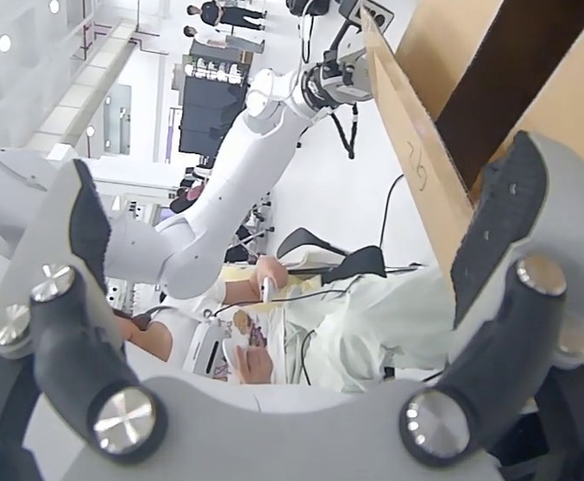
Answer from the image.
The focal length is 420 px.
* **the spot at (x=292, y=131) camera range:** 60 centimetres
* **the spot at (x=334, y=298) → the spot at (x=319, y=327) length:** 9 centimetres
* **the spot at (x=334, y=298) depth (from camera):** 105 centimetres
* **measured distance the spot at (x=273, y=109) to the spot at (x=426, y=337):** 52 centimetres
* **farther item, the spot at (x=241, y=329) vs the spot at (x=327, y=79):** The spot at (x=241, y=329)
